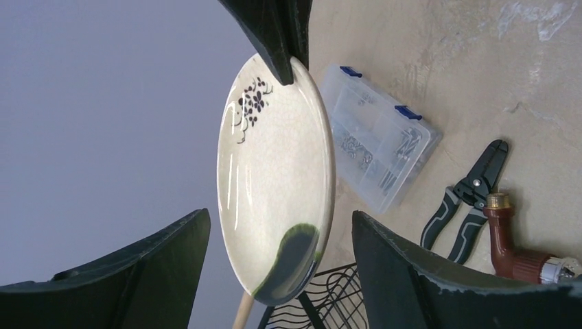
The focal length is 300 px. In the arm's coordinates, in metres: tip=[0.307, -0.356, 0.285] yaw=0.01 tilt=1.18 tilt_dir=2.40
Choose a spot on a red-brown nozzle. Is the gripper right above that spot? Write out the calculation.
Red-brown nozzle: at (518, 263)
Spot straight below the gripper: (309, 209)
Offset right in the picture ~ 0.009 m
Offset up in the picture ~ -0.083 m
Picture right, in the arm's axes = (cos(yaw), sin(yaw)) = (cos(0.01), sin(0.01)) = (1.000, 0.010)
Picture up, in the arm's axes = (-sin(yaw), cos(yaw)) = (-0.010, 1.000)
Move = offset right * picture right + offset up * picture up = 0.009 * (1.000, 0.010) + (-0.083) * (-0.010, 1.000) = (0.010, -0.083) m
New position = tip + move = (0.307, -0.356) + (0.010, -0.083) = (0.317, -0.439) m
Distance to move = sqrt(0.010**2 + (-0.083)**2) = 0.084 m
Lined up (within 0.02 m)? 0.084 >= 0.02, so no
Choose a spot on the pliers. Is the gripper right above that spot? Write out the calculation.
Pliers: at (471, 190)
Spot straight below the gripper: (309, 209)
Offset right in the picture ~ -0.049 m (as if seen from straight overhead; perspective puts the point's pixel right of the landing spot)
Offset up in the picture ~ -0.028 m (as if seen from straight overhead; perspective puts the point's pixel above the landing spot)
Picture right, in the arm's axes = (cos(yaw), sin(yaw)) = (cos(0.01), sin(0.01)) = (1.000, 0.010)
Picture up, in the arm's axes = (-sin(yaw), cos(yaw)) = (-0.010, 1.000)
Move = offset right * picture right + offset up * picture up = -0.049 * (1.000, 0.010) + (-0.028) * (-0.010, 1.000) = (-0.049, -0.028) m
New position = tip + move = (0.307, -0.356) + (-0.049, -0.028) = (0.258, -0.384) m
Distance to move = sqrt((-0.049)**2 + (-0.028)**2) = 0.056 m
Lined up (within 0.02 m)? 0.056 >= 0.02, so no
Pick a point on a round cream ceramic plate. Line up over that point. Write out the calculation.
Round cream ceramic plate: at (275, 167)
Spot straight below the gripper: (309, 209)
Offset right in the picture ~ -0.046 m
Offset up in the picture ~ 0.015 m
Picture right, in the arm's axes = (cos(yaw), sin(yaw)) = (cos(0.01), sin(0.01)) = (1.000, 0.010)
Picture up, in the arm's axes = (-sin(yaw), cos(yaw)) = (-0.010, 1.000)
Move = offset right * picture right + offset up * picture up = -0.046 * (1.000, 0.010) + 0.015 * (-0.010, 1.000) = (-0.046, 0.015) m
New position = tip + move = (0.307, -0.356) + (-0.046, 0.015) = (0.261, -0.341) m
Distance to move = sqrt((-0.046)**2 + 0.015**2) = 0.048 m
Lined up before moving (within 0.02 m)? 0.048 >= 0.02, so no
